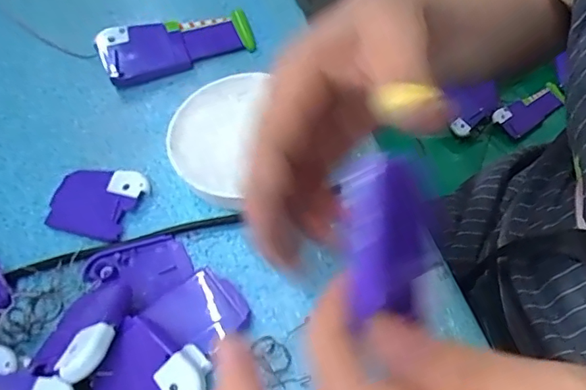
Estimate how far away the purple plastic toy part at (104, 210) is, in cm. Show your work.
Edges: (53, 194), (149, 194)
Actual size ≈ 6.5 cm
Size in the image = 149 - 53 = 96 px
Focal length ≈ 490 px
Distance from the camera = focal length · actual size / size in the image = 490 · 6.5 / 96 = 33.2 cm
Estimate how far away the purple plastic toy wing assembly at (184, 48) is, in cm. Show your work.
Edges: (100, 61), (250, 24)
Actual size ≈ 12.5 cm
Size in the image = √((250 - 100)² + (61 - 24)²) = 154 px
Distance from the camera = focal length · actual size / size in the image = 490 · 12.5 / 154 = 39.8 cm
